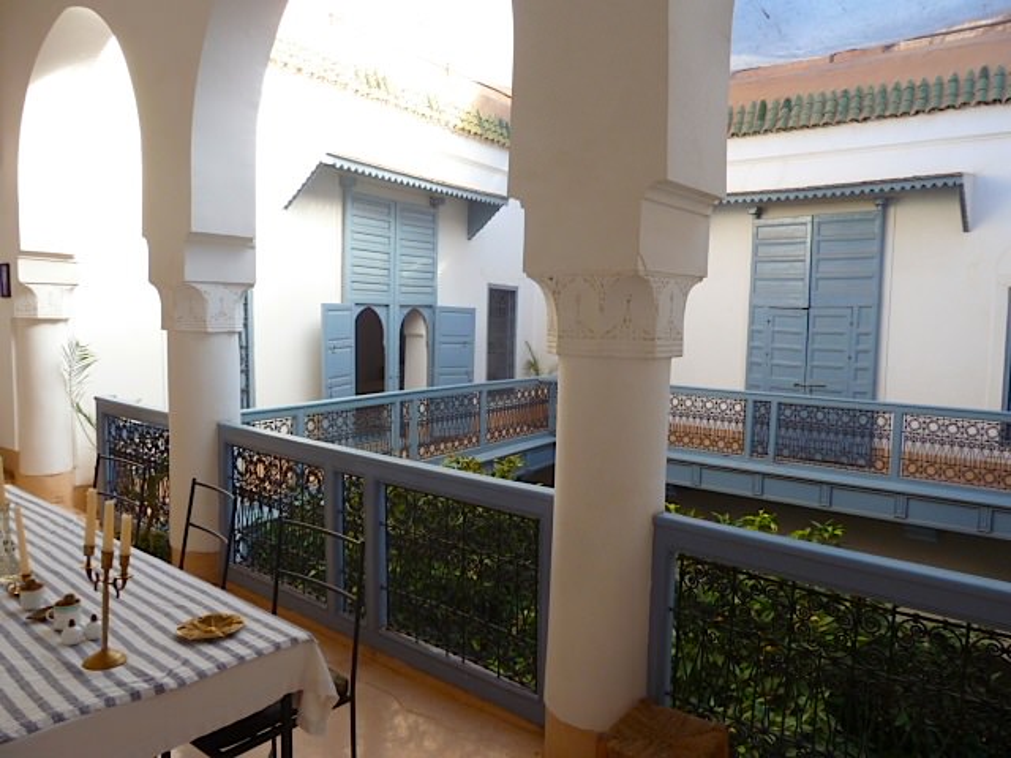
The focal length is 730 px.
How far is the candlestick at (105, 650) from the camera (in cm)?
173.0
